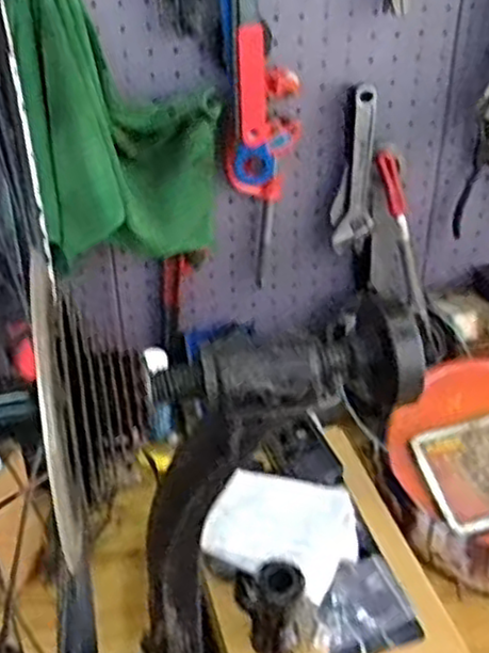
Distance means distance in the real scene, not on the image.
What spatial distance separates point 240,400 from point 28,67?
1.858 feet

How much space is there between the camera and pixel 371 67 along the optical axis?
2.950ft

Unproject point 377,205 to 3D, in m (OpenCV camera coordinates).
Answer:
(0.175, -0.159, 0.974)

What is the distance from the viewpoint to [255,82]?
82.7 centimetres

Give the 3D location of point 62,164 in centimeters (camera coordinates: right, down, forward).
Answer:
(-20.9, -18.4, 83.3)

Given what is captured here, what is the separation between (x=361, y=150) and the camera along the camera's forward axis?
3.055 feet

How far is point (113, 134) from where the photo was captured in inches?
33.02

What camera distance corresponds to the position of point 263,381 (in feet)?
1.224

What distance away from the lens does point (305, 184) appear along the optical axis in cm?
99.7

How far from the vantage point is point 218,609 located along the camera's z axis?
31.41 inches

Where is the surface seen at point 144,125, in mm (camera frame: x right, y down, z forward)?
(-118, -236, 853)

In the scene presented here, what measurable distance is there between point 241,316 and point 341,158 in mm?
286

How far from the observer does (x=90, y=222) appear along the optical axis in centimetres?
86.3

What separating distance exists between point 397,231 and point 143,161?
1.149ft

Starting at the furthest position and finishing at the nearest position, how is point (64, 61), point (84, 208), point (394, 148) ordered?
1. point (394, 148)
2. point (84, 208)
3. point (64, 61)

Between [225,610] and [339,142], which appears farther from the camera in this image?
[339,142]

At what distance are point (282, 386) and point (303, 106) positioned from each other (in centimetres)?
63.0

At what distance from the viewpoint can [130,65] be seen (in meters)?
0.843

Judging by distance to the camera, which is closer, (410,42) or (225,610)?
(225,610)

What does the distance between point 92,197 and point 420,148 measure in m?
0.441

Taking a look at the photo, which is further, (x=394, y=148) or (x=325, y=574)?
(x=394, y=148)

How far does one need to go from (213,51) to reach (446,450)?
544 mm

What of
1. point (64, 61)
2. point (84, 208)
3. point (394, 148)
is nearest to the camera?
point (64, 61)
